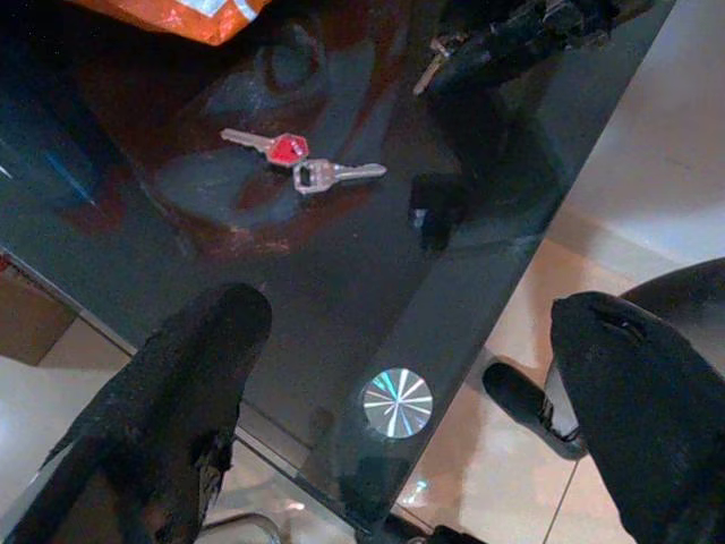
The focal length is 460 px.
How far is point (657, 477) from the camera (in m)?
0.065
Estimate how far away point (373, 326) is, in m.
0.208
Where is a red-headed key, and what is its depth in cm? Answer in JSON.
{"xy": [286, 150], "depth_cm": 23.8}
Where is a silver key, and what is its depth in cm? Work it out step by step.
Location: (315, 175)
Opposite edges: (293, 179), (379, 165)
Size in the image = √((379 − 293)² + (179 − 165)²) = 87 px
Physical size ≈ 4.4 cm
Depth = focal length × physical size / size in the image = 460 × 4.4 / 87 = 23.3 cm
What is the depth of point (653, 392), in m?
0.069
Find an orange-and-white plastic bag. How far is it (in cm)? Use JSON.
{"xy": [210, 22], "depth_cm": 26.2}
